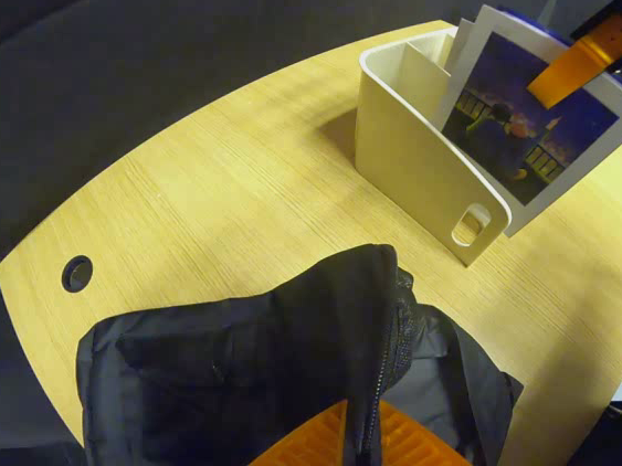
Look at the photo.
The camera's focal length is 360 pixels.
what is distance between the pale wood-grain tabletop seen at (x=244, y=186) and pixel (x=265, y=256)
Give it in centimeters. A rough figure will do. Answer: roughly 13 cm
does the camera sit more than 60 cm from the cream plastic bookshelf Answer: no
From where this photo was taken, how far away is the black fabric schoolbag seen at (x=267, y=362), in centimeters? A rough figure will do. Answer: 32 cm, roughly.
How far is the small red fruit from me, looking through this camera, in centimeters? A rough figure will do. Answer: I can't tell, because I don't see any small red fruit.
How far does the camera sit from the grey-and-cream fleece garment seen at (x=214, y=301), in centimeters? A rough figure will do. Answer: This photo doesn't show any grey-and-cream fleece garment.
